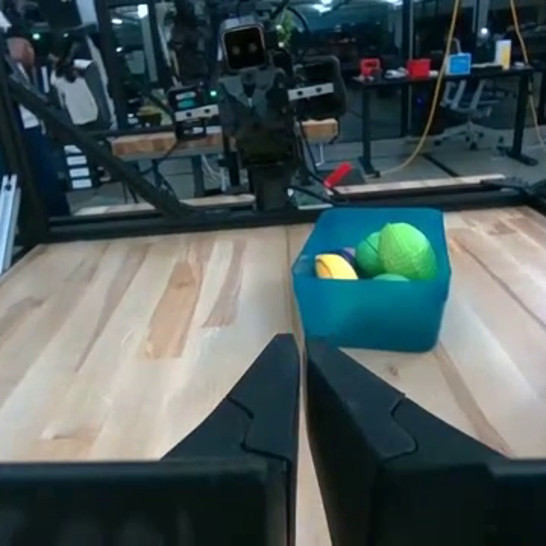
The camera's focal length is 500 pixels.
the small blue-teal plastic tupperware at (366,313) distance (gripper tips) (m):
0.286
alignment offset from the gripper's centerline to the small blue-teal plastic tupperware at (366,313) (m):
0.067 right; 0.113 down
